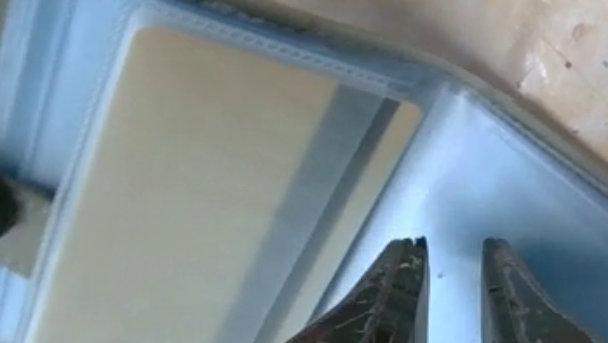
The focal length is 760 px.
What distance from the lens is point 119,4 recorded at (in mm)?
135

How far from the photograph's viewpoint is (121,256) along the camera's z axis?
0.524 ft

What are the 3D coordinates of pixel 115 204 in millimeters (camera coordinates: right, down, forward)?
(-34, 6, 153)

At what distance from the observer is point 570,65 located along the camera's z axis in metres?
0.138

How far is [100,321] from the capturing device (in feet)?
0.552

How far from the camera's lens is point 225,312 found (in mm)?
172

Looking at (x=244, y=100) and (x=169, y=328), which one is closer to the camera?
(x=244, y=100)

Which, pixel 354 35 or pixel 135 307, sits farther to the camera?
pixel 135 307

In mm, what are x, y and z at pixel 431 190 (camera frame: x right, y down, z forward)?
(27, 4, 159)

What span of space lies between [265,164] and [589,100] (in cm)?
6.4

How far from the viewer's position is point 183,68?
138 mm

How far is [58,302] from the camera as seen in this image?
0.164 meters

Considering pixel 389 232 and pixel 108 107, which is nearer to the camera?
pixel 108 107

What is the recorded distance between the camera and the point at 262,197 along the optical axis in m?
0.156

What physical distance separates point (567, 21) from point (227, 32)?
0.206ft

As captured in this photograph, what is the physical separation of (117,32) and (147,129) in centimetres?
1.8

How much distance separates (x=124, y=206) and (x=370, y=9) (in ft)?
0.221

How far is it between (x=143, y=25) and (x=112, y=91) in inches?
0.54

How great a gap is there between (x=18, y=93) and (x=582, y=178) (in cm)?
10.3

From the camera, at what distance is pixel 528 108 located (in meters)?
0.145

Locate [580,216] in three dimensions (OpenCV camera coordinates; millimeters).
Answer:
(52, 9, 135)
